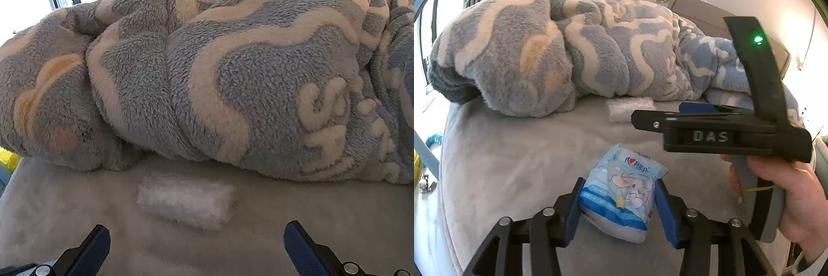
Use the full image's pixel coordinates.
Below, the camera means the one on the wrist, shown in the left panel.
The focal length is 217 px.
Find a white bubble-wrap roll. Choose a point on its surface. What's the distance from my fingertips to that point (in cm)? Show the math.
Where the fingertips would meet: at (198, 222), depth: about 12.9 cm
White bubble-wrap roll: at (184, 202), depth: about 13.8 cm
Forward = object depth - fingertip depth = 13.8 - 12.9 = 0.9 cm
Right of the fingertips: about -0.9 cm
Down from the fingertips: about -1.1 cm
Total distance = sqrt(forward^2 + right^2 + down^2) = sqrt(0.9^2 + (-0.9)^2 + (-1.1)^2) = 1.7 cm
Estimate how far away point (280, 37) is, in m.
0.119
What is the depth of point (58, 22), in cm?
12.7
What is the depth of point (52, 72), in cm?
12.9
